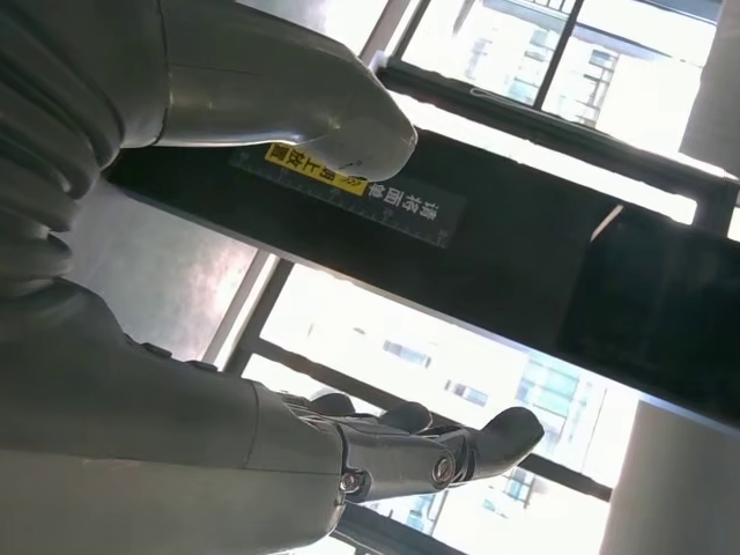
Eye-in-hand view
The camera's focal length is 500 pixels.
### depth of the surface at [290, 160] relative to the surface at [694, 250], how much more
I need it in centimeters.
7.9 cm

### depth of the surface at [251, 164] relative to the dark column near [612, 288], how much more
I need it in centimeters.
7.8 cm

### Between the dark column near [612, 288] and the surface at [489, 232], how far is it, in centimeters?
9.8 cm

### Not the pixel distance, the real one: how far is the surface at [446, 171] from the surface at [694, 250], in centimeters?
19.3 cm

